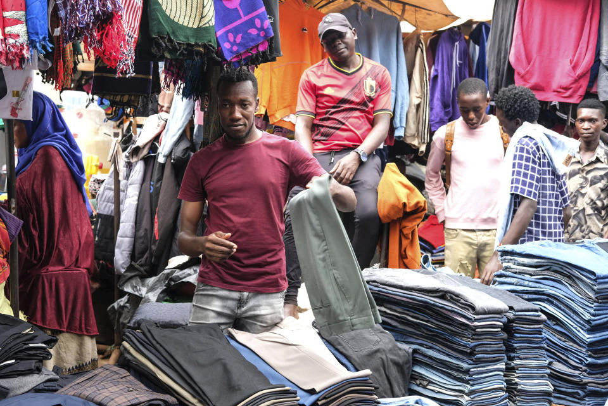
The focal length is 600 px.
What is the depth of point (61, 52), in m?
2.93
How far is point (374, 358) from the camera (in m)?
2.20
